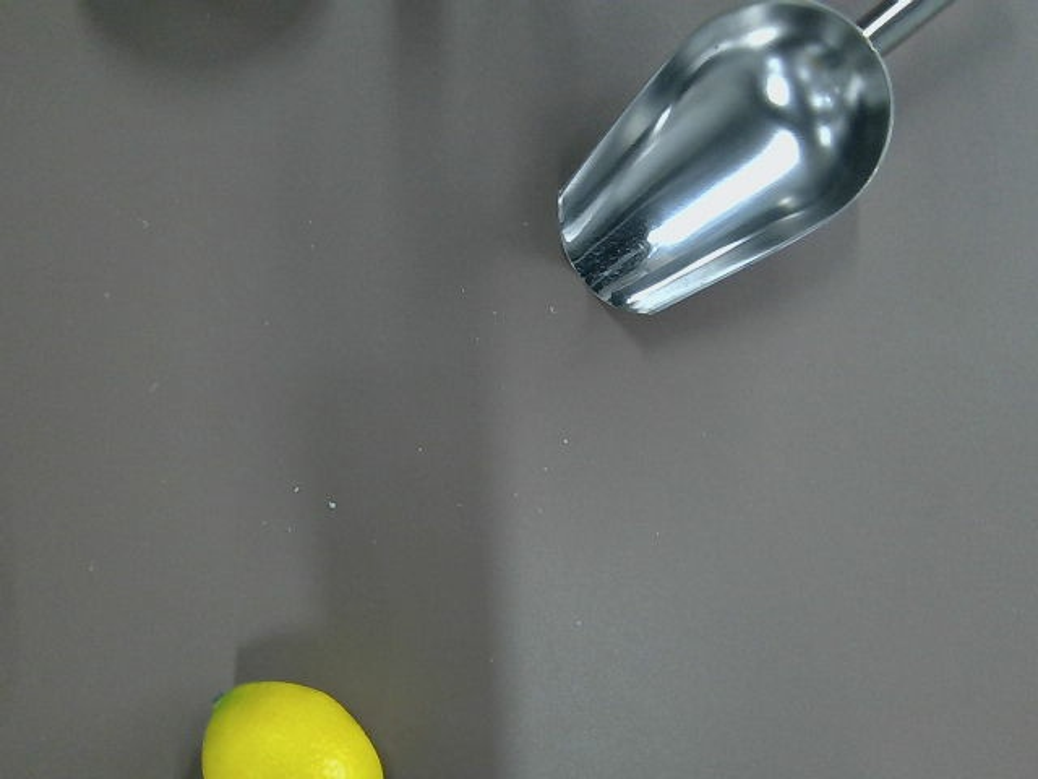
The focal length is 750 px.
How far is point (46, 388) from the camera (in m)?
0.38
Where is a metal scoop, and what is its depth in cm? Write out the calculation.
Position in the image: (758, 130)
Endpoints: (675, 56), (840, 209)
Apparent span = √((840 − 675)² + (209 − 56)²) = 225 px
True span ≈ 9.7 cm
Depth = focal length × true span ÷ apparent span = 750 × 9.7 ÷ 225 = 32.3 cm
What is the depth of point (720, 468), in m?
0.35
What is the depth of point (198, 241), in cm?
37.1
